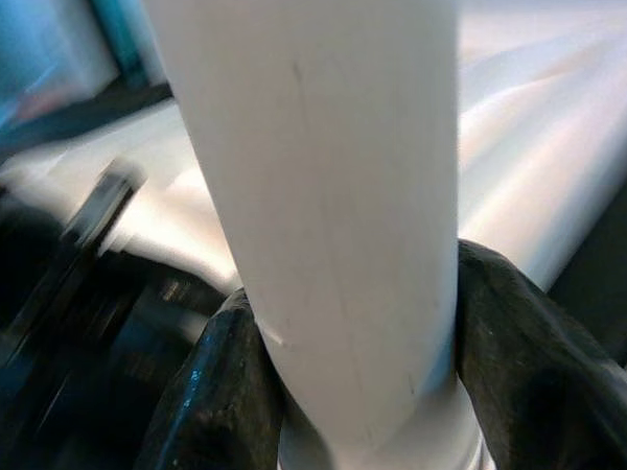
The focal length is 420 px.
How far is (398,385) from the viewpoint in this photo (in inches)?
2.68

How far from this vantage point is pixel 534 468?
0.198 feet

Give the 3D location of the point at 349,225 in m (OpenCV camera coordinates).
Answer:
(0.005, -0.001, 0.056)

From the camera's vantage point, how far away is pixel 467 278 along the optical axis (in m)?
0.070

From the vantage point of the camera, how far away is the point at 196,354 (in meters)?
0.065

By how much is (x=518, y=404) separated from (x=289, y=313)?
3.6 centimetres

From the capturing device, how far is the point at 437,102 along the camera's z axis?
53mm

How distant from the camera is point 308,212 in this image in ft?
0.186

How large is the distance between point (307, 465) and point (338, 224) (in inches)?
1.99

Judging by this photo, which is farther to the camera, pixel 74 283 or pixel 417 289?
pixel 74 283

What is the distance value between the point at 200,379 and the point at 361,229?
0.031m

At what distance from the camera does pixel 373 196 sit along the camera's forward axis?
2.13 inches

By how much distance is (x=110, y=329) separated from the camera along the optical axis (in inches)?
4.93

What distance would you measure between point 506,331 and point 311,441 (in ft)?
0.129

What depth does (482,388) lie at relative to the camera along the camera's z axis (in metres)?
0.067

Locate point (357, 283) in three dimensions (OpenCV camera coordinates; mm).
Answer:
(6, 7, 59)

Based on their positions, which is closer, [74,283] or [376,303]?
[376,303]

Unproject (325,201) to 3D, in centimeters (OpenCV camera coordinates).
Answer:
(0.2, -0.4, 5.6)
